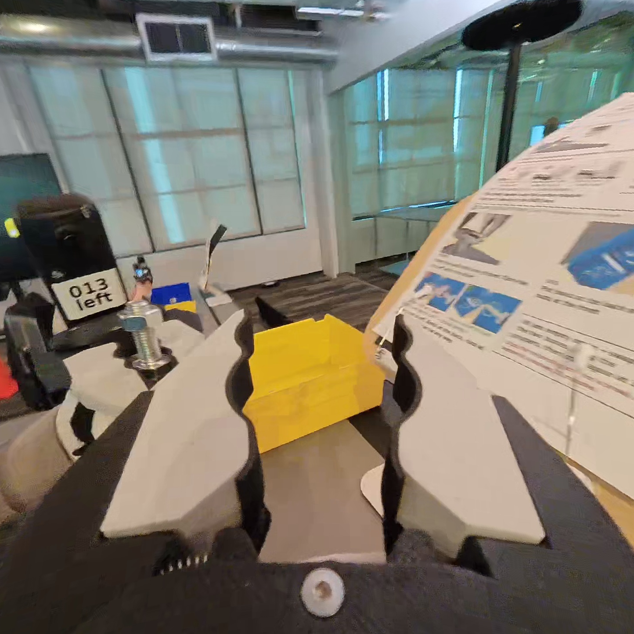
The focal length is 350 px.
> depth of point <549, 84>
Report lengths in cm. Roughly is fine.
The depth is 420 cm.
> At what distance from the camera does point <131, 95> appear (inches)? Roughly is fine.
Looks like 177 in.
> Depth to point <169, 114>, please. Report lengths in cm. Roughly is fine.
Roughly 471 cm from the viewpoint.
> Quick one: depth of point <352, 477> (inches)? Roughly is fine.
17 in from the camera.
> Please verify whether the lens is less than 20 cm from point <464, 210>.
No.
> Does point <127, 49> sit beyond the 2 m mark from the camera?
Yes.
